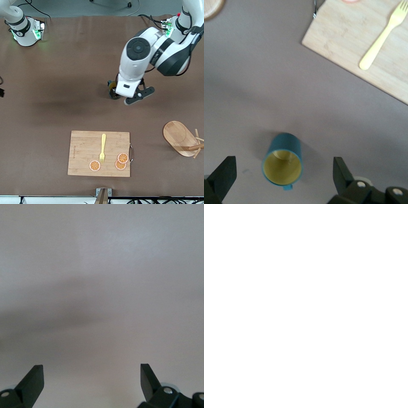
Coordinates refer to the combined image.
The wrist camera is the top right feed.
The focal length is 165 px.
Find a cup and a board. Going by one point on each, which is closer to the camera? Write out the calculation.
Cup: at (282, 164), depth ≈ 40.8 cm
Board: at (378, 55), depth ≈ 36.0 cm
Compare the depths: 36.0 < 40.8
Closer: board
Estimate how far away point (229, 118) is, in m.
0.409
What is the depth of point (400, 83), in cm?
37.4
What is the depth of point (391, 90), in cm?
37.9
